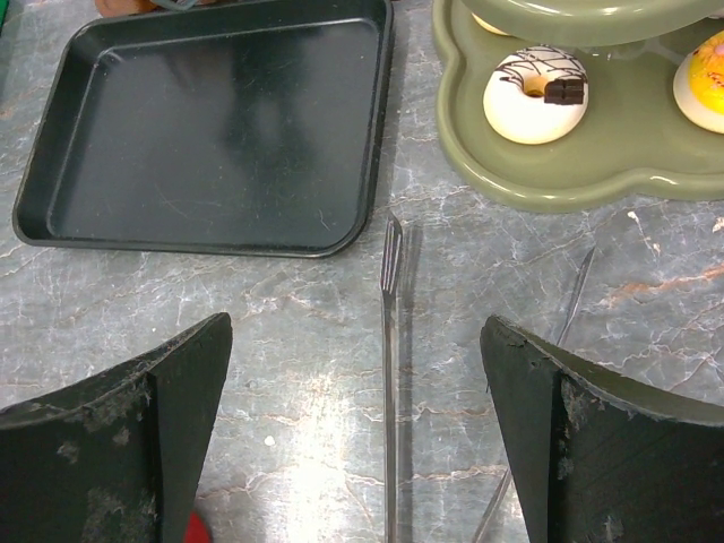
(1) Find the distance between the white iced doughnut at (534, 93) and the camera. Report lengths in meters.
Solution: 0.297 meters.
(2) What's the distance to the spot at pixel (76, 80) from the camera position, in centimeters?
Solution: 45.2 centimeters.
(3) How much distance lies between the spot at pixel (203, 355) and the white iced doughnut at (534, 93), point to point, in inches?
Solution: 10.9 inches.
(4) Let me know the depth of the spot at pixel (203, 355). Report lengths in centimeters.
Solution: 12.5 centimeters.
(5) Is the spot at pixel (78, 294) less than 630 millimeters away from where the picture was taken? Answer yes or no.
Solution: Yes.
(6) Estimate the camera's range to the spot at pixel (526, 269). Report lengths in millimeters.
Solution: 296 millimeters.
